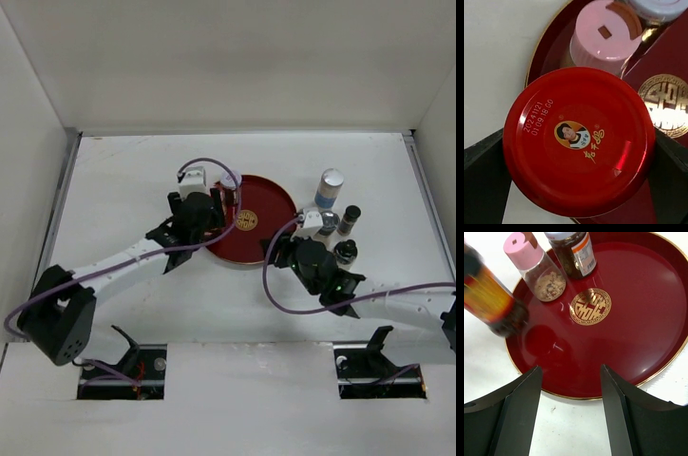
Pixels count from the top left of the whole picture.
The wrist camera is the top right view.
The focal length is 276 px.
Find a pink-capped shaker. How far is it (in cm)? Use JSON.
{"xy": [603, 39], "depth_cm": 18.5}
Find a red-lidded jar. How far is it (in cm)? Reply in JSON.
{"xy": [579, 132], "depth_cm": 11.5}
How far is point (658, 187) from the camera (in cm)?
12.0
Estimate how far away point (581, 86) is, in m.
0.122
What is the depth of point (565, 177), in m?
0.109
